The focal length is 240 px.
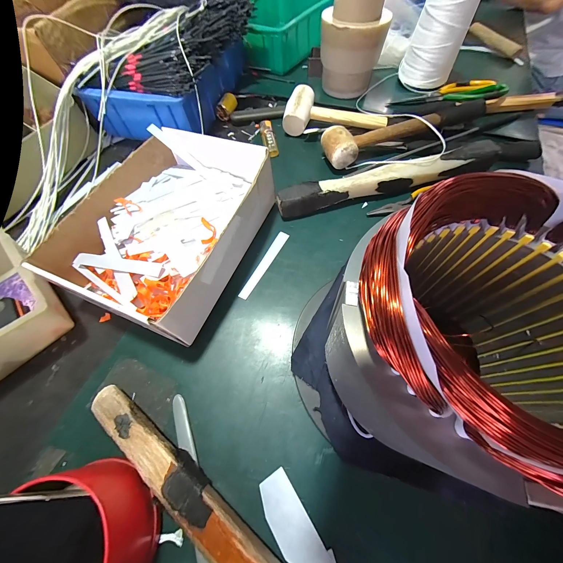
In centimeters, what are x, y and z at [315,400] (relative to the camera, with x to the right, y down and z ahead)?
(3.2, 11.1, 22.8)

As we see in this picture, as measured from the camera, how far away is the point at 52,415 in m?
0.253

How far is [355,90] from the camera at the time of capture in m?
0.459

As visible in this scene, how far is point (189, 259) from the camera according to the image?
266mm

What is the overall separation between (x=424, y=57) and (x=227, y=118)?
1.206 feet

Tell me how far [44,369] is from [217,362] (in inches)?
7.87

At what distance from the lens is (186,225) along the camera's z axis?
29.2 cm

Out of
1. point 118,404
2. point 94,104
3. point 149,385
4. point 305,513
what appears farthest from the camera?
point 94,104

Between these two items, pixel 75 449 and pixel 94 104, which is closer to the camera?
pixel 75 449

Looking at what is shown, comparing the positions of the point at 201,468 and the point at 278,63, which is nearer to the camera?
the point at 201,468

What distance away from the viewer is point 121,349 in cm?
27.8

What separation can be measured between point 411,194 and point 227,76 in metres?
0.440

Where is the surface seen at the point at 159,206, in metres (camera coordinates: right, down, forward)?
(-0.152, -0.094, 0.306)

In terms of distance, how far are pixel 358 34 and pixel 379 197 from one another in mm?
267

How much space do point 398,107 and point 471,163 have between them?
0.637 ft

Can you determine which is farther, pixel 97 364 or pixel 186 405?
pixel 97 364

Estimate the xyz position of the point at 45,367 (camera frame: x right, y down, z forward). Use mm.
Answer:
(-268, 97, 278)

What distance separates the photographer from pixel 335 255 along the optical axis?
1.039ft

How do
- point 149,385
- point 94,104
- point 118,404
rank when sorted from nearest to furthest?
point 118,404
point 149,385
point 94,104

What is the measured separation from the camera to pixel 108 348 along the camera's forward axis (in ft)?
0.919

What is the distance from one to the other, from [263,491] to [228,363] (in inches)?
4.51

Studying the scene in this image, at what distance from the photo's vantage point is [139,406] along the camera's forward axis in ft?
0.813

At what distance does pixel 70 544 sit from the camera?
6.94 inches
